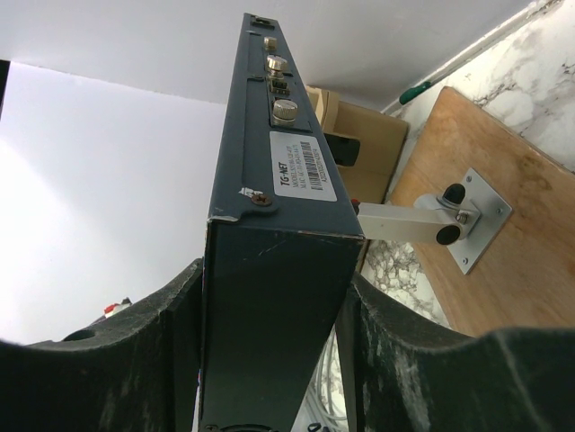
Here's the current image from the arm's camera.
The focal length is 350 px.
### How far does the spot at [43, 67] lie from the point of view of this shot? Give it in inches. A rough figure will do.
Around 35 inches.

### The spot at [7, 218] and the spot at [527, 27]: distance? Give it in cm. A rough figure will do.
Around 112 centimetres.

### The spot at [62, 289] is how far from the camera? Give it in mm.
Around 899 millimetres.

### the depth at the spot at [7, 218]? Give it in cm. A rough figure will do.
Around 87 centimetres.

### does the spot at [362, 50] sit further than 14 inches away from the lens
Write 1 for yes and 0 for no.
1

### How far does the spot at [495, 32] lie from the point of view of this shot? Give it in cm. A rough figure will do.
Around 48 centimetres.

